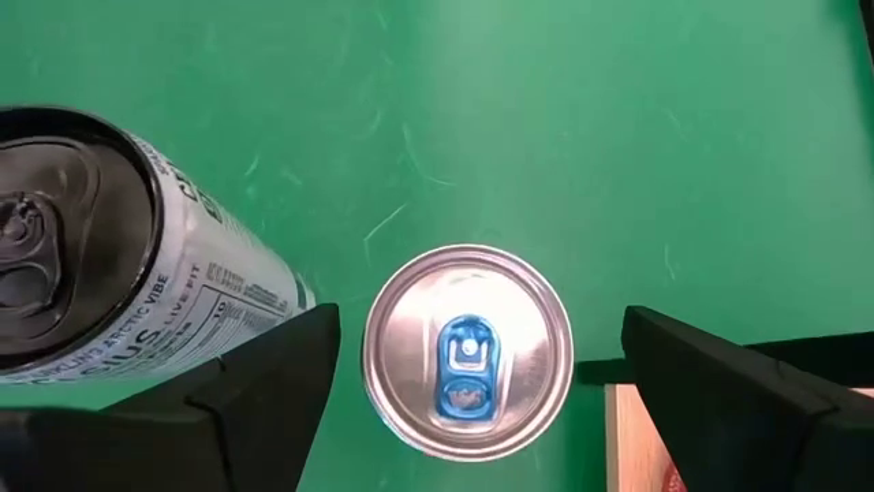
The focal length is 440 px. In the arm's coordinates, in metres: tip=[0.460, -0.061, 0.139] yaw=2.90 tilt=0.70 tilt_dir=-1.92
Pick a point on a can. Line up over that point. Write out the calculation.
Can: at (144, 284)
Where the gripper would land: (482, 326)
Gap right in the picture ≈ -0.071 m
Gap up in the picture ≈ 0.002 m
Picture right, in the arm's axes = (cos(yaw), sin(yaw)) = (cos(2.90), sin(2.90)) = (-0.971, 0.239)
Picture up, in the arm's axes = (-sin(yaw), cos(yaw)) = (-0.239, -0.971)
Move = gap right · picture right + gap up · picture up = -0.071 · (-0.971, 0.239) + 0.002 · (-0.239, -0.971) = (0.068, -0.019) m
New position = tip + move = (0.460, -0.061) + (0.068, -0.019) = (0.528, -0.080) m
Length of the move = √(0.068² + (-0.019)²) = 0.071 m
Lined up before moving (within 0.02 m)? 0.071 ≥ 0.02, so no
